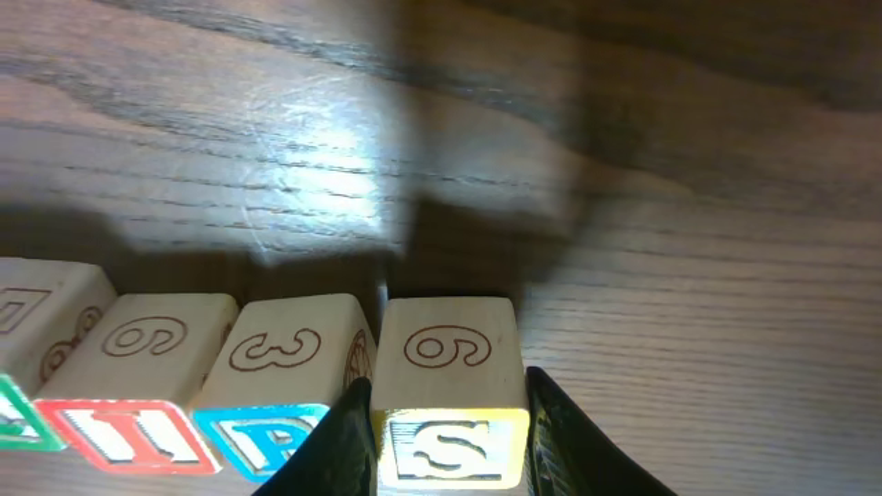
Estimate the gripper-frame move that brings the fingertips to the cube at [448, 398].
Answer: Right by 0.002 m; up by 0.010 m; back by 0.008 m.
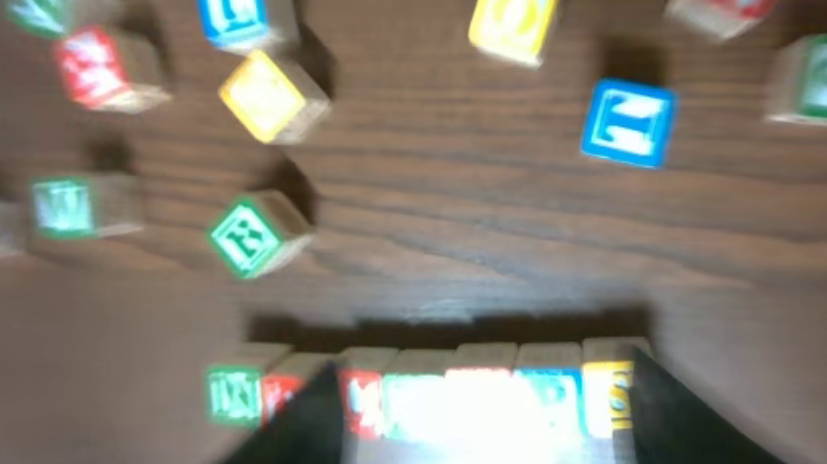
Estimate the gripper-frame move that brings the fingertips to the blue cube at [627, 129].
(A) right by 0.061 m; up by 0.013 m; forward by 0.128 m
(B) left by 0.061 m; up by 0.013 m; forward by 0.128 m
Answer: A
